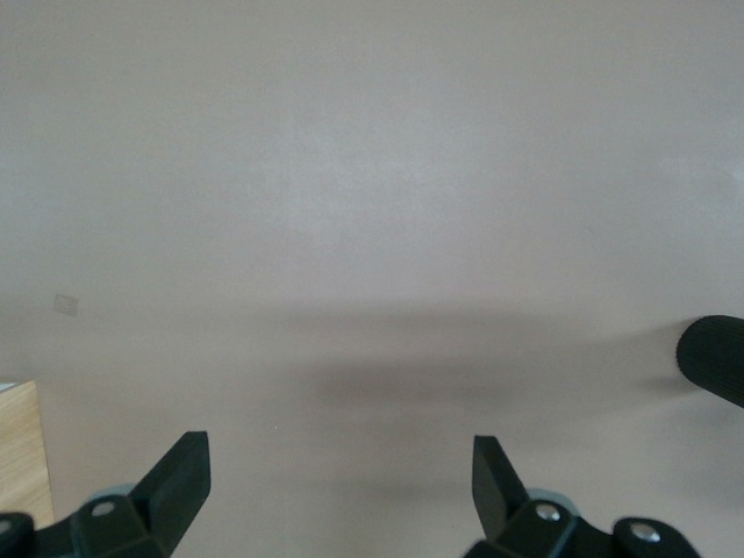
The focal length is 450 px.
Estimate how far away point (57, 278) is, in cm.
55.0
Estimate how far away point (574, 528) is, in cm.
10.1
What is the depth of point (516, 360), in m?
0.561
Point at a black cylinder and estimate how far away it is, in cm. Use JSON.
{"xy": [712, 359], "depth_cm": 50.5}
